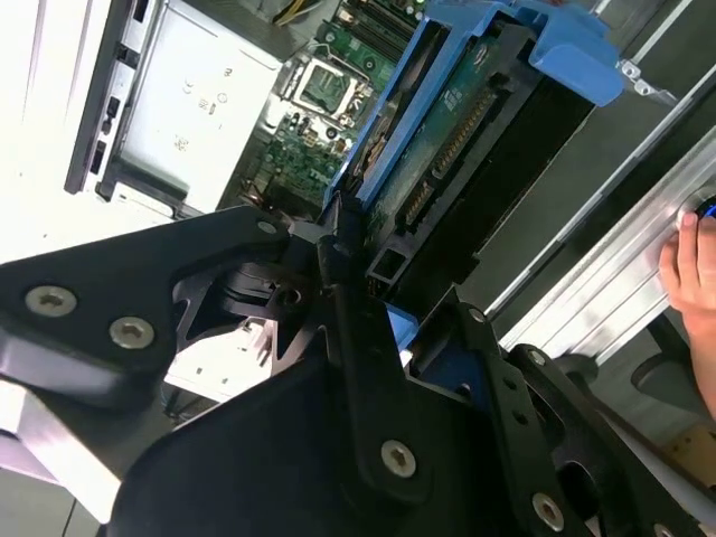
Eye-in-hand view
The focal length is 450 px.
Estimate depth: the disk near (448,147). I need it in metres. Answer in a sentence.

Relative to the camera, the disk near (448,147) sits at a depth of 0.11 m.

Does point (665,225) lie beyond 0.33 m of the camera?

yes

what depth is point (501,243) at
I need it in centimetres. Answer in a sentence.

The distance between the lens and point (501,243) is 42 cm.

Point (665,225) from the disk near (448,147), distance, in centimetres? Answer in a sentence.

A string stretched from point (665,225) to the disk near (448,147) would measure 53 cm.

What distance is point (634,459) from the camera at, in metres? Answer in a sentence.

Point (634,459) sits 0.09 m from the camera.

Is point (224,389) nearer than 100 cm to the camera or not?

yes

